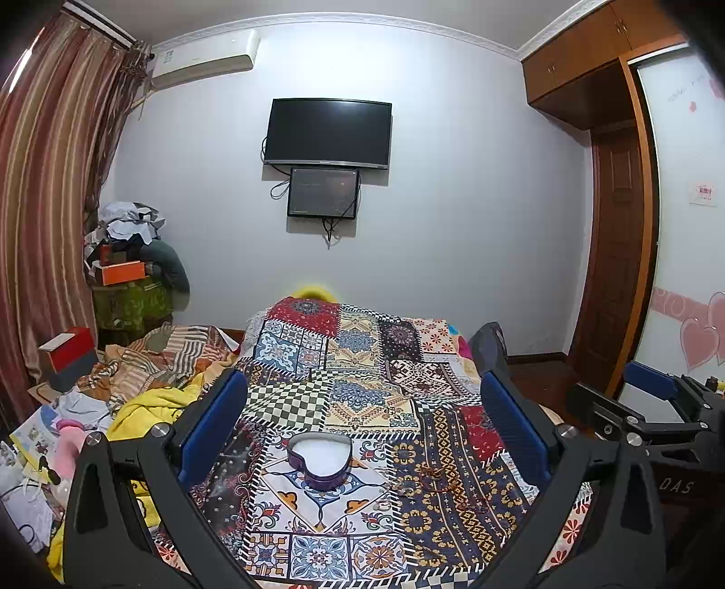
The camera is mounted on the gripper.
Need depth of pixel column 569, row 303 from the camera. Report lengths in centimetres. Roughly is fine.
187 centimetres

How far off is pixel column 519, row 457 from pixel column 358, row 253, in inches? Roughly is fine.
64 inches

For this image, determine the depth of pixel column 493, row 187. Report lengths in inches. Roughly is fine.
64 inches

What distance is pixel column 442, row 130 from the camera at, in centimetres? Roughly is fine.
152 centimetres

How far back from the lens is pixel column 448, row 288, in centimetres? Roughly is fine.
177 centimetres

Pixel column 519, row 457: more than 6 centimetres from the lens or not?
yes

